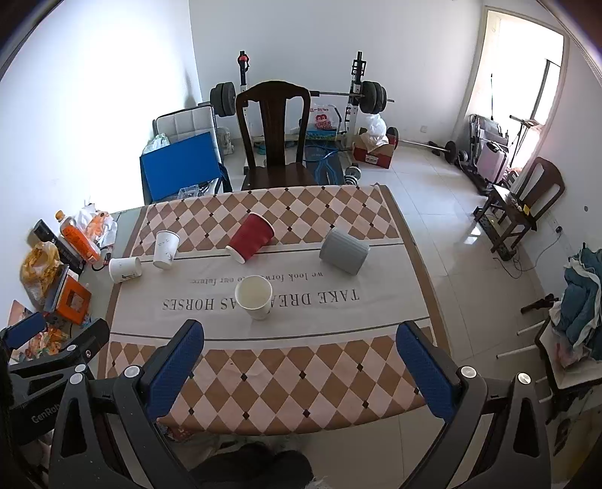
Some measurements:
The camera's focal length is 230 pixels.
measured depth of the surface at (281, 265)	0.59 metres
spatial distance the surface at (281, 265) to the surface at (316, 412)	0.36 metres
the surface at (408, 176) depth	2.06 metres
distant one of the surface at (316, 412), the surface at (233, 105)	the surface at (233, 105)
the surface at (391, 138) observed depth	2.01 metres
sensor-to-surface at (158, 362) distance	0.07 metres
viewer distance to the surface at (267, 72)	1.71 metres
